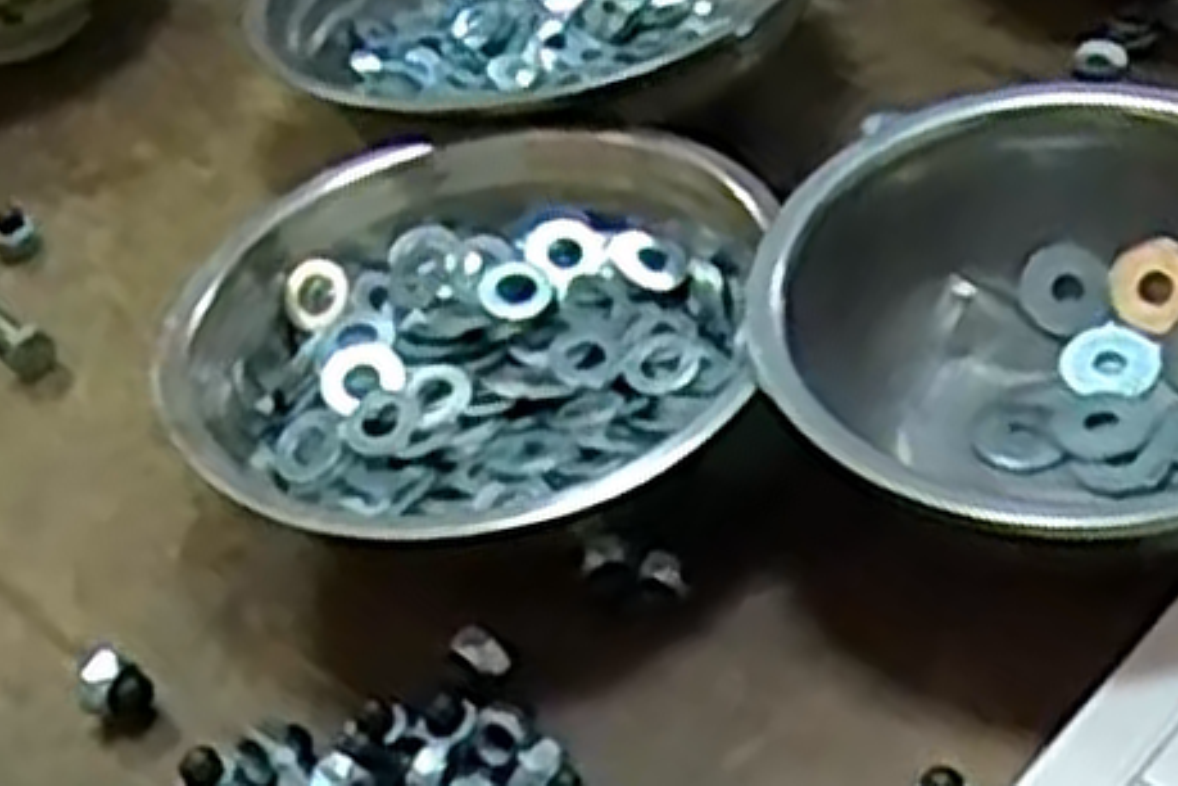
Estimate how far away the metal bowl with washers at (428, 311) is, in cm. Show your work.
Edge pixels: (152, 382), (756, 386)
Actual size ≈ 18.3 cm
Size in the image = sqrt((756 - 152)^2 + (386 - 382)^2) = 604 px
Focal length ≈ 1900 px
Depth = focal length * actual size / size in the image = 1900 * 18.3 / 604 = 57.6 cm
